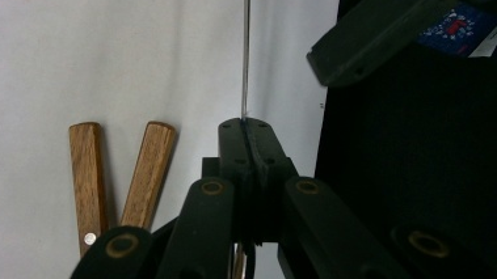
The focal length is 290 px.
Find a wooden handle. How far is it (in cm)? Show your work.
Position in the image: (156, 148)
Edge pixels: (134, 171), (161, 179)
Size in the image = √((161 − 134)² + (179 − 171)²) = 28 px
Physical size ≈ 1.6 cm
Distance = focal length × physical size ÷ size in the image = 290 × 1.6 ÷ 28 = 16.6 cm
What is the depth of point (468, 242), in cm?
17.5
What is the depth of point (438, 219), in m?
0.178
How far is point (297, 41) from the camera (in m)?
0.175
